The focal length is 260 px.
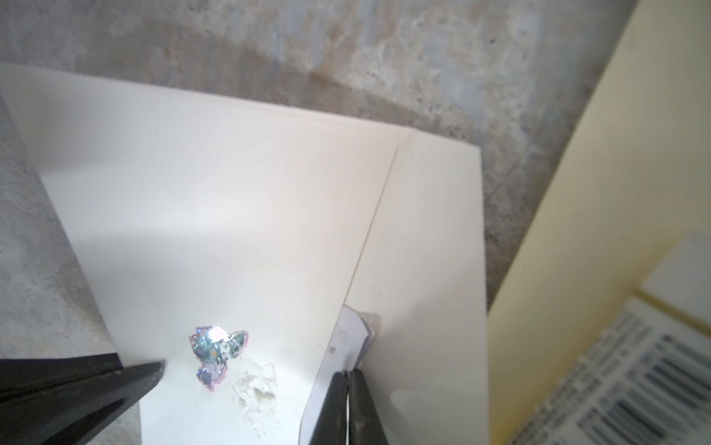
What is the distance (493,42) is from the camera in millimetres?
70

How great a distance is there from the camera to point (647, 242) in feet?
0.214

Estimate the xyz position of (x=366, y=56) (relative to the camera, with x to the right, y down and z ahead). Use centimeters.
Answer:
(0.3, -4.5, 7.9)

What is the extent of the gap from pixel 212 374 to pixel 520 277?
128 millimetres

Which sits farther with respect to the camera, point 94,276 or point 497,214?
point 94,276

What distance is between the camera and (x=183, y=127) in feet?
0.310

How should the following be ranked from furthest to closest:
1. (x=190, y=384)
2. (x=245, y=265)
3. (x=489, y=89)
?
1. (x=190, y=384)
2. (x=245, y=265)
3. (x=489, y=89)

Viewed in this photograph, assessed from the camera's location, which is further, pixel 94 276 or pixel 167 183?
pixel 94 276

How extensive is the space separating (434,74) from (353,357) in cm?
8.8

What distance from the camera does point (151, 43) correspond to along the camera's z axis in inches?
3.87

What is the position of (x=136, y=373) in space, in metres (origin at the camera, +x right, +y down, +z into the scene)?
(-0.101, 0.065, 0.109)

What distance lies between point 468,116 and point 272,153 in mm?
61

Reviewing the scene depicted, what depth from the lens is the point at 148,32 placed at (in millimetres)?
98

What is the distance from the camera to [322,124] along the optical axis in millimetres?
82

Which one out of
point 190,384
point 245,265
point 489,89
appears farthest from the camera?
point 190,384

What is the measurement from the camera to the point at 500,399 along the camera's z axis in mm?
80

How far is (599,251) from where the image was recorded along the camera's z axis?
68 mm

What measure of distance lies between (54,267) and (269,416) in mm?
149

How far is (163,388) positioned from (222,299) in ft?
0.227

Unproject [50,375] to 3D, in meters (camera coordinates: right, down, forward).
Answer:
(-0.114, 0.053, 0.086)

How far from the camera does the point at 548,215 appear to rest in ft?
0.233

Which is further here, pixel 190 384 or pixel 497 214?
pixel 190 384
